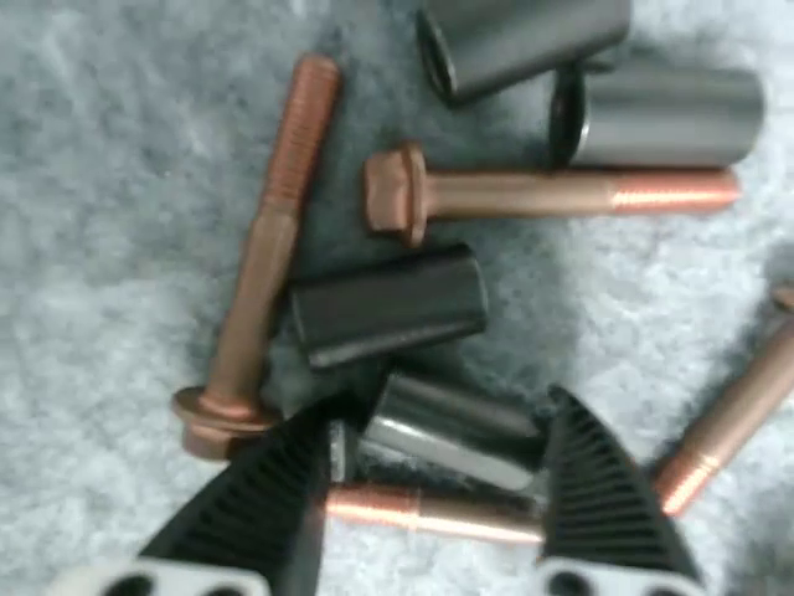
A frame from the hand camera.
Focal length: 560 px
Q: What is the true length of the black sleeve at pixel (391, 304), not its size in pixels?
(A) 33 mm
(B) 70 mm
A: (A)
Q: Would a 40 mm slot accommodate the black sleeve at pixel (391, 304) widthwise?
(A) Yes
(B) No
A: (A)
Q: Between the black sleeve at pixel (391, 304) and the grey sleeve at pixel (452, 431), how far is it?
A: 28 mm.
